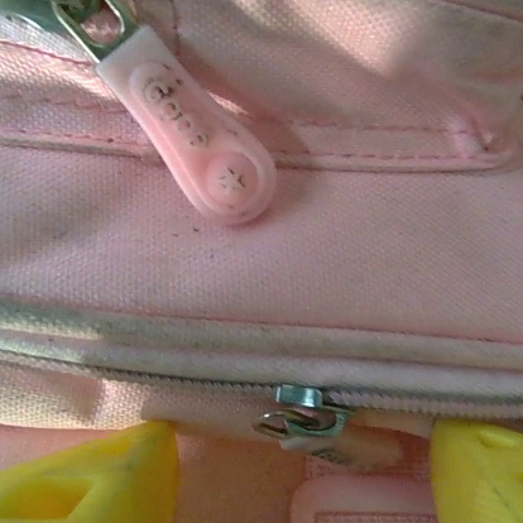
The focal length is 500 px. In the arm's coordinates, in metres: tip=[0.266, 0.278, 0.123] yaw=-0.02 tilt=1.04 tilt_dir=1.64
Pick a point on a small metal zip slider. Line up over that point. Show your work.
Small metal zip slider: pixel (308, 414)
Spot straight below the gripper: (300, 445)
Gap right in the picture ≈ 0.004 m
Gap up in the picture ≈ 0.001 m
Picture right, in the arm's axes = (cos(yaw), sin(yaw)) = (cos(-0.02), sin(-0.02)) = (1.000, -0.020)
Picture up, in the arm's axes = (-sin(yaw), cos(yaw)) = (0.020, 1.000)
Move = gap right * picture right + gap up * picture up = 0.004 * (1.000, -0.020) + 0.001 * (0.020, 1.000) = (0.004, 0.001) m
Goal = tip + move = (0.266, 0.278) + (0.004, 0.001) = (0.270, 0.279) m
Length of the move = sqrt(0.004^2 + 0.001^2) = 0.004 m
Already lined up (within 0.02 m)? 0.004 < 0.02, so yes
